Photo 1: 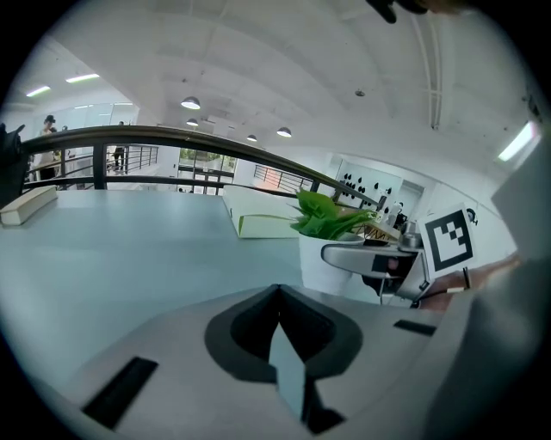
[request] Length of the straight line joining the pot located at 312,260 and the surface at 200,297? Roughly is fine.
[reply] about 17 centimeters
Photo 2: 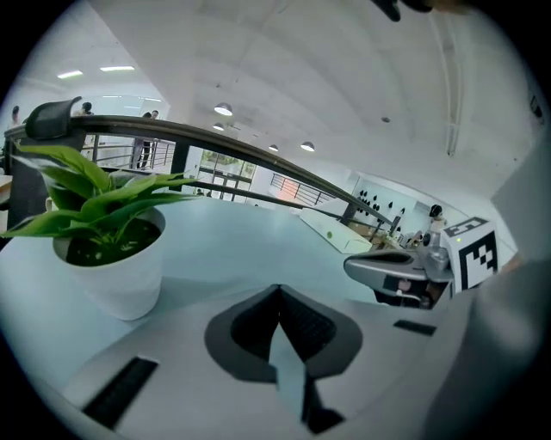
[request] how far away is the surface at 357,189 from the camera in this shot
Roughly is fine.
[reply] about 531 centimeters
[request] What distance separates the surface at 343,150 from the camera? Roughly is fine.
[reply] about 414 centimeters
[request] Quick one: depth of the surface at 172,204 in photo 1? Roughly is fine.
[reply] about 37 centimeters
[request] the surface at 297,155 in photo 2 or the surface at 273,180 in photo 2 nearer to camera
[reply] the surface at 297,155 in photo 2
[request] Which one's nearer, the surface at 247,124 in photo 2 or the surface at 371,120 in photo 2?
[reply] the surface at 371,120 in photo 2
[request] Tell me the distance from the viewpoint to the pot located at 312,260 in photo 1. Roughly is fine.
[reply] about 18 centimeters
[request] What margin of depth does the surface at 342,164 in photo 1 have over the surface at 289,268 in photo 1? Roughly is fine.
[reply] about 481 centimeters
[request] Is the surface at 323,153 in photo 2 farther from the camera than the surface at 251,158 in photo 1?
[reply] yes
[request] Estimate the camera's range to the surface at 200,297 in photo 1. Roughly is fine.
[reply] about 15 centimeters
